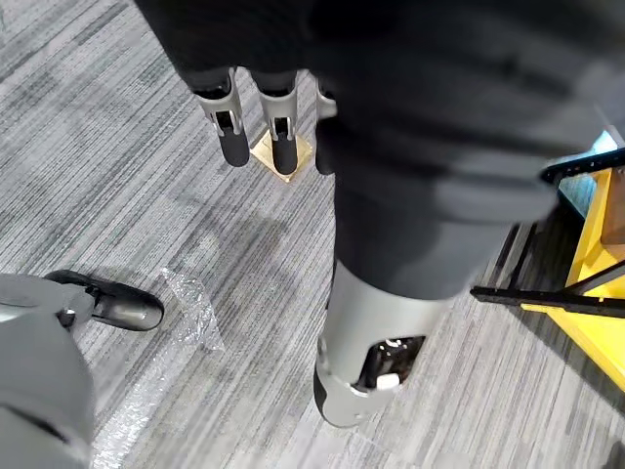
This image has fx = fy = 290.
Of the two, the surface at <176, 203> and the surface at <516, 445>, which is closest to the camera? The surface at <176, 203>
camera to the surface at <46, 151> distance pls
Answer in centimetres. Approx. 53.8 centimeters
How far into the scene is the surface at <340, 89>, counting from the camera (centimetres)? Approx. 6.3 centimeters
